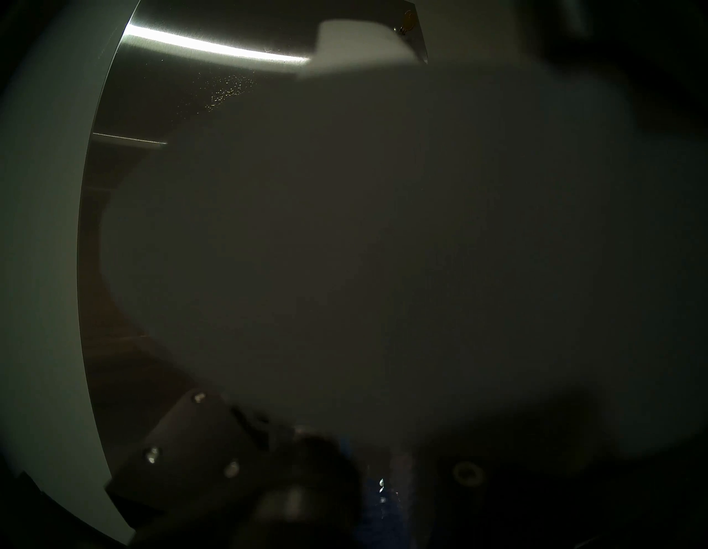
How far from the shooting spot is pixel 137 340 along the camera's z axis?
0.157m

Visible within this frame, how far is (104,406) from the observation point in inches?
5.69

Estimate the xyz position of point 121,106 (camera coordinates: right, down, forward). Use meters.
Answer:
(-0.171, -0.125, 0.156)

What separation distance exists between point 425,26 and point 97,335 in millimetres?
534

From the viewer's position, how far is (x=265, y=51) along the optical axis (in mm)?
198

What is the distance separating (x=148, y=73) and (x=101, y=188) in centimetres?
9.8

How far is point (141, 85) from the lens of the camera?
0.531ft

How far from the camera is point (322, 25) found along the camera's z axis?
21.9cm

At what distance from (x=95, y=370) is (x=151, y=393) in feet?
0.136

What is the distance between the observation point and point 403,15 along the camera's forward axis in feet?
0.831

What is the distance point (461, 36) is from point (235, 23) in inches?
14.70

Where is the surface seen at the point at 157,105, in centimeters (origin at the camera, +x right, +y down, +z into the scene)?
(-14.5, -12.6, 16.7)

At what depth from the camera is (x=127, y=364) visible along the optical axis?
0.503 ft

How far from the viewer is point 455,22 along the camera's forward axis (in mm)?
369

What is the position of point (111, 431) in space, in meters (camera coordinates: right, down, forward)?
(-0.165, 0.106, 0.144)

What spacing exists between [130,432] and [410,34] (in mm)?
444

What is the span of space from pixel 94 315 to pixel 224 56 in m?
0.217

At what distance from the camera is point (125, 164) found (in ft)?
0.520
